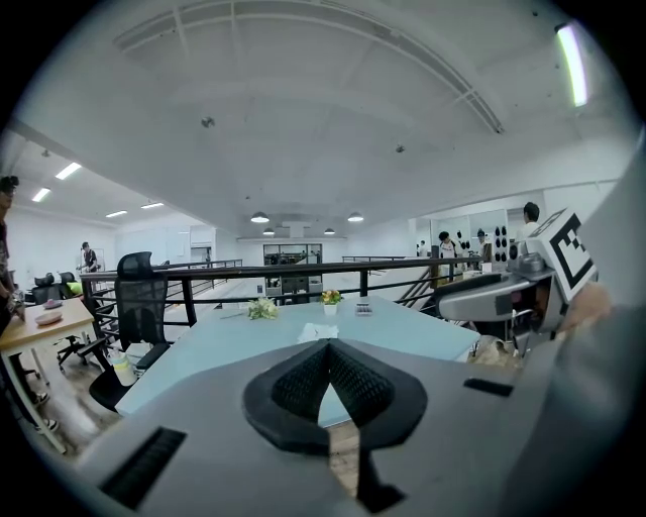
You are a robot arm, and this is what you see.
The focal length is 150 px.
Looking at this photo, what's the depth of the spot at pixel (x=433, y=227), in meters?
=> From the lens, the spot at pixel (x=433, y=227) is about 4.579 meters away.
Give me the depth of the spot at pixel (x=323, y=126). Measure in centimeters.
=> The range from the camera to the spot at pixel (x=323, y=126) is 228.5 centimeters.
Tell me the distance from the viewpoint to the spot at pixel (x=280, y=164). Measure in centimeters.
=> In this image, the depth of the spot at pixel (x=280, y=164) is roughly 330.4 centimeters.
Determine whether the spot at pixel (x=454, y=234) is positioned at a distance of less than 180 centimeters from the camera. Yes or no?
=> no
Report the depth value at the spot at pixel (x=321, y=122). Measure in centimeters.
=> The range from the camera to the spot at pixel (x=321, y=122) is 218.8 centimeters.
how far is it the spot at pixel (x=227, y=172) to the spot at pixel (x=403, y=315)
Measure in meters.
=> A straight line from the spot at pixel (x=227, y=172) to the spot at pixel (x=403, y=315) would be 4.611 meters long.
